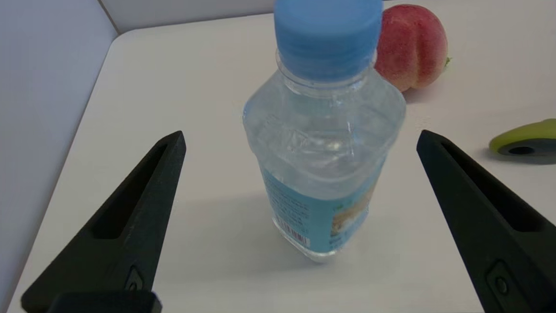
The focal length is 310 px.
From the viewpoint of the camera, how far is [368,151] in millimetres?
121

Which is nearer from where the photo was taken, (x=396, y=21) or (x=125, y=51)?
(x=396, y=21)

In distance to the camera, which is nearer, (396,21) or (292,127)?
(292,127)

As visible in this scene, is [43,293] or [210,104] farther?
[210,104]

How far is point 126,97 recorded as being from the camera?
324 millimetres

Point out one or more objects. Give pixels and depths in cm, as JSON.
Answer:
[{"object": "bottle", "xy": [323, 146], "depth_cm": 11.7}]

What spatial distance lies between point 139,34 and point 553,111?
1.467ft

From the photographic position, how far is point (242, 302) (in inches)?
8.16

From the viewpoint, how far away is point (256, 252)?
0.224m

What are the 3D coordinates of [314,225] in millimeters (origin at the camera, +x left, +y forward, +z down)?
(-18, 157, 35)

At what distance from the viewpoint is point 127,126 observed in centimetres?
30.2

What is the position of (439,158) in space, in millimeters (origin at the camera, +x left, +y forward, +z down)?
(-56, 107, 1)

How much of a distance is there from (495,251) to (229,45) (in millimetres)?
335

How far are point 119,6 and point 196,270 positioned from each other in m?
0.329

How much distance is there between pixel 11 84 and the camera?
24.2cm

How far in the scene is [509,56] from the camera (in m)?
0.309

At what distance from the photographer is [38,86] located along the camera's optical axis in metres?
0.267

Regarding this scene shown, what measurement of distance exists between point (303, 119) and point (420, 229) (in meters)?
0.158
